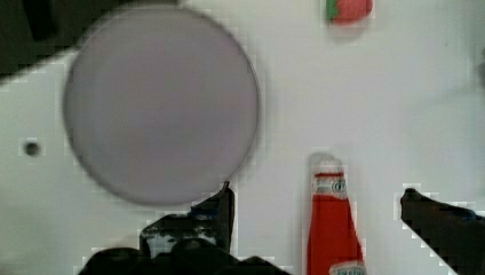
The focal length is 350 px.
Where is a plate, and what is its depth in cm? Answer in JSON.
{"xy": [159, 108], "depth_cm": 39.0}
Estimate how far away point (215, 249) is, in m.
0.101
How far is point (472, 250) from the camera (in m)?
0.119
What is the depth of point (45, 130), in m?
0.393
